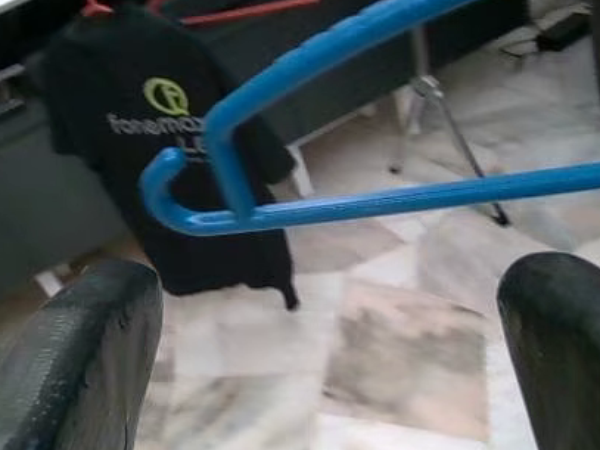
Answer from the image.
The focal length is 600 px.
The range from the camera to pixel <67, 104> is 104cm.
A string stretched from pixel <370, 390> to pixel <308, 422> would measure 13cm.
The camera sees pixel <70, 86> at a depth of 101cm.
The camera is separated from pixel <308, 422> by 108cm.
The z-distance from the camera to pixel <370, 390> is 110cm.
